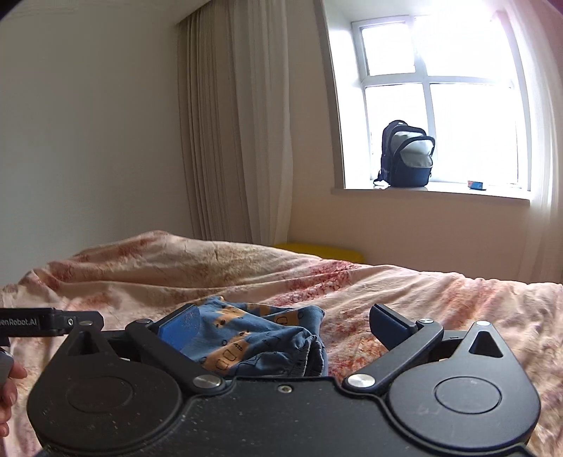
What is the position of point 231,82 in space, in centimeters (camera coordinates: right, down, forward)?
(-42.0, -126.1, 176.3)

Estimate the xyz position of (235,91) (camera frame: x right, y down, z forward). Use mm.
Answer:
(-388, -1174, 1782)

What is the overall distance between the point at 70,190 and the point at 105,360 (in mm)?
1966

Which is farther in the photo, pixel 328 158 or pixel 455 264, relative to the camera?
pixel 328 158

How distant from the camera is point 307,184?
1759mm

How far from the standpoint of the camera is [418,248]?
4.817ft

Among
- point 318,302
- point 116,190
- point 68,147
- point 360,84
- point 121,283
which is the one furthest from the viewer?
point 360,84

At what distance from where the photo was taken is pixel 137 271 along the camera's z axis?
54.8 centimetres

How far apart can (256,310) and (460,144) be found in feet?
7.185

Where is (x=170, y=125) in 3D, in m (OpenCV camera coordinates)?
(-1.004, -1.020, 1.981)

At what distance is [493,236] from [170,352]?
1682 millimetres

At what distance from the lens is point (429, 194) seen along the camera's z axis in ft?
4.494

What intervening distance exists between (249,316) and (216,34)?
2302mm

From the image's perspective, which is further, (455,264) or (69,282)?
(455,264)

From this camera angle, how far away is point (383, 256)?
159.9 centimetres

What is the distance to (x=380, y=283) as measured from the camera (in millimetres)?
431

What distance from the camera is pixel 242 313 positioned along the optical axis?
0.371m

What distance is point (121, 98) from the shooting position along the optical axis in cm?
154.7

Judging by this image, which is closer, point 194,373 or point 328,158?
point 194,373

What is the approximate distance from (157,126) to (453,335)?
2357 mm

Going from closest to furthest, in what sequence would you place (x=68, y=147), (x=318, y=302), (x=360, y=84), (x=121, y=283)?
(x=318, y=302)
(x=121, y=283)
(x=68, y=147)
(x=360, y=84)

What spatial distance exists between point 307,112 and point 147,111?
1.321 meters

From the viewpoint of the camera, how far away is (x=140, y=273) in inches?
21.37
